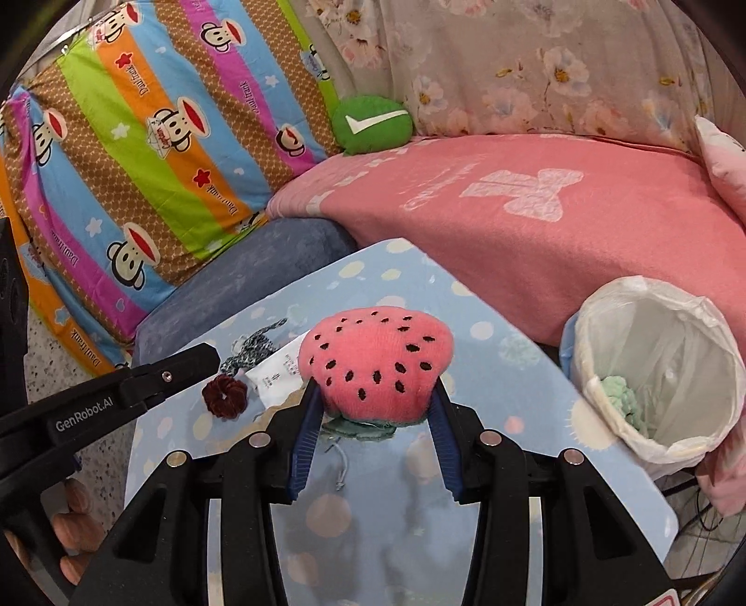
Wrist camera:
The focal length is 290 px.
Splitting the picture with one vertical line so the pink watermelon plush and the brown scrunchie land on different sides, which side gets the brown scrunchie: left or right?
left
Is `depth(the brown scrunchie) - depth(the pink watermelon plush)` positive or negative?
positive
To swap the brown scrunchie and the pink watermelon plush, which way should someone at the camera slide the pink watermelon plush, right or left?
left
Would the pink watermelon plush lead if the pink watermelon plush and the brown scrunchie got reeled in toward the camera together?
yes
